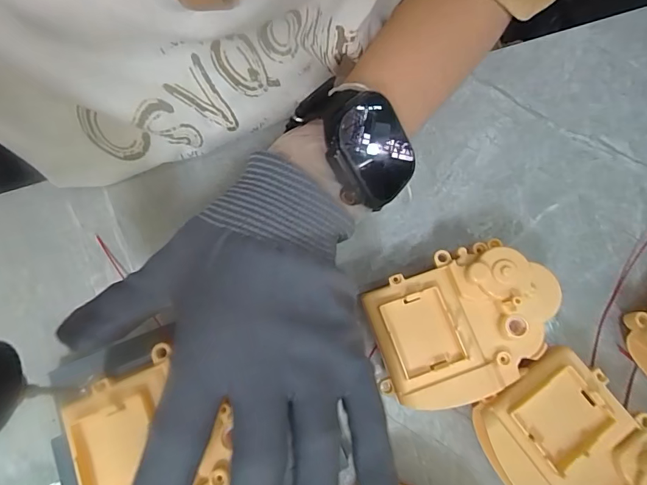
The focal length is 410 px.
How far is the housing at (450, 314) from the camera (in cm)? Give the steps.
Opposite edges: (374, 338), (562, 296)
True size ≈ 10.7 cm
Size in the image = √((562 − 374)² + (338 − 296)²) = 193 px
Depth = focal length × true size ÷ size in the image = 410 × 10.7 ÷ 193 = 22.7 cm
